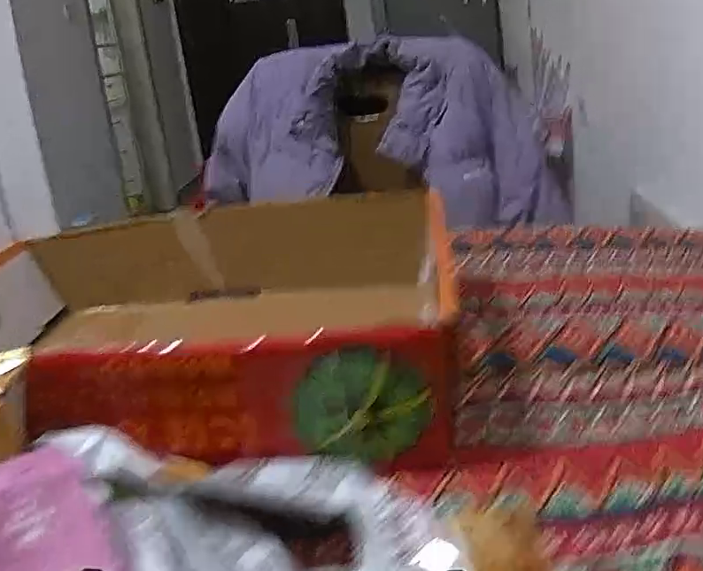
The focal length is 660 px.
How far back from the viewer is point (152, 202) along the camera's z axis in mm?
4078

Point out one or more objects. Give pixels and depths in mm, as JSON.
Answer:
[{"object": "silver packet", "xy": [269, 546], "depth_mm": 218}]

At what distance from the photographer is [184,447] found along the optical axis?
0.286 meters

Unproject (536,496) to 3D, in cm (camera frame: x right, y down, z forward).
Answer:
(7.7, 8.3, 25.3)

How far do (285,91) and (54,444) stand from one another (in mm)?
1033

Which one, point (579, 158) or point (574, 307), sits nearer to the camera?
point (574, 307)

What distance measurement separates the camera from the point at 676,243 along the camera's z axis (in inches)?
21.40

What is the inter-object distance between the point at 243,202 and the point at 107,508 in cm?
111.0

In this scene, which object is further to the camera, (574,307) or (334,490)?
(574,307)

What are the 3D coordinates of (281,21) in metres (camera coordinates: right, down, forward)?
(-0.445, -1.922, 4.470)

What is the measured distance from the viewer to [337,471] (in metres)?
0.226

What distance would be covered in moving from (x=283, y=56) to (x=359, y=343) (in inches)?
41.84

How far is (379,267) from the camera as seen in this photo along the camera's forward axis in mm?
480

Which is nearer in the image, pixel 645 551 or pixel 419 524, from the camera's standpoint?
pixel 419 524

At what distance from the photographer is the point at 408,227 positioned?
18.50 inches

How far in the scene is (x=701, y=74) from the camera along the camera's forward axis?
3.216ft

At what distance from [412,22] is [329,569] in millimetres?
2887

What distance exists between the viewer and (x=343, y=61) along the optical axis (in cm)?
112.9
